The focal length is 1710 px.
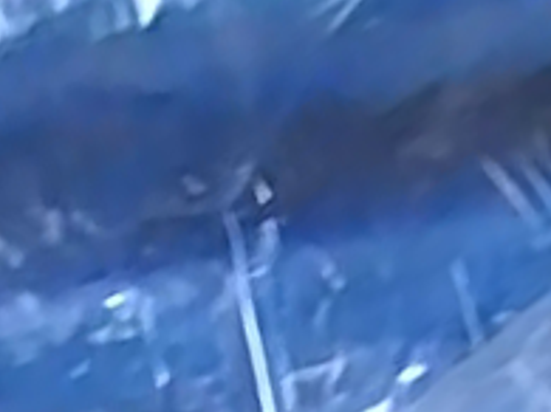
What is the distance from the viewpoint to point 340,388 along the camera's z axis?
2.094 metres

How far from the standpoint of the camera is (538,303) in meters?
2.135

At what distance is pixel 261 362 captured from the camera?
200.7cm

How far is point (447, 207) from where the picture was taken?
2140mm

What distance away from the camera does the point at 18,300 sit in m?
2.033

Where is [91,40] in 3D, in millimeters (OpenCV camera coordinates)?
(-201, -180, 1868)

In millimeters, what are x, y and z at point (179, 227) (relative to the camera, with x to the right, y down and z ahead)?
(-114, 25, 2025)

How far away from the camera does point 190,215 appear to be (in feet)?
6.661

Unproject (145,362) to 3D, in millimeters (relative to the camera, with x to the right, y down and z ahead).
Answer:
(-154, 186, 2015)

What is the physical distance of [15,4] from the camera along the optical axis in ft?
6.084

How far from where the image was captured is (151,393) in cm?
201.0

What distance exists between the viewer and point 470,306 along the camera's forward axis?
2.124 metres
